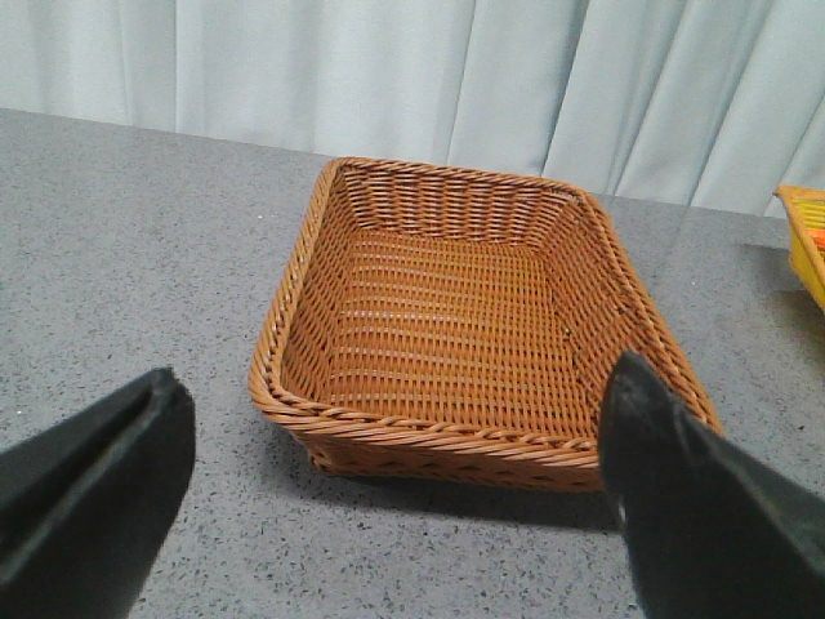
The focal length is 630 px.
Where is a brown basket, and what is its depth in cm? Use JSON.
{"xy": [456, 310], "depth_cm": 48.5}
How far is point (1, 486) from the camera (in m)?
0.065
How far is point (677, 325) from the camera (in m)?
0.534
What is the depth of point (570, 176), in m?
0.753
